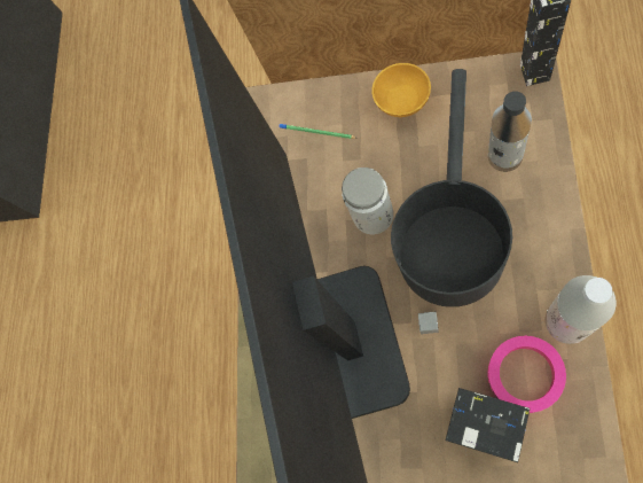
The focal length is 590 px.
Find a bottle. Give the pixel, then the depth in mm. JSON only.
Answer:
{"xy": [580, 309], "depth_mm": 687}

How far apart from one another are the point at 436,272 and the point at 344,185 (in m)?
0.198

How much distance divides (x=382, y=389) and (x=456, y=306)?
0.167 m

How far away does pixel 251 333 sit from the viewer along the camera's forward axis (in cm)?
46.3

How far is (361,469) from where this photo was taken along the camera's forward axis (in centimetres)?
72.6

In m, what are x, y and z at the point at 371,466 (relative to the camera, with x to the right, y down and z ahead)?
(0.073, 0.322, 0.835)

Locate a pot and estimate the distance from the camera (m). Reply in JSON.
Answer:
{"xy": [452, 227], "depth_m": 0.915}

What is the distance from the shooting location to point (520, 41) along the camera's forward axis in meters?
1.210

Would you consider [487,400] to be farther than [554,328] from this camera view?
No

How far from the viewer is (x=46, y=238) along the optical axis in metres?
2.078

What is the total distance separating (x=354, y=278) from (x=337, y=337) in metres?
0.220

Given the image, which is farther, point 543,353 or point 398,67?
point 398,67

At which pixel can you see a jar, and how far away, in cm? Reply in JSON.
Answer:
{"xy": [368, 200], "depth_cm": 83.3}

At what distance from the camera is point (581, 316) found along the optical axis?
69.2 cm

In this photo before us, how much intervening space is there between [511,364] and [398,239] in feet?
0.814

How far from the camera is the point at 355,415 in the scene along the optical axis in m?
0.852

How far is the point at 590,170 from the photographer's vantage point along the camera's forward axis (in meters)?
1.740

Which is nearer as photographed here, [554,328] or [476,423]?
[476,423]

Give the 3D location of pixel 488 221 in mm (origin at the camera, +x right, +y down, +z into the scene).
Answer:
(261, -30, 905)

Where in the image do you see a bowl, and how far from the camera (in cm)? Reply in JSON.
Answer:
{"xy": [401, 90], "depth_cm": 101.0}

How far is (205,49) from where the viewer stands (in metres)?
0.592
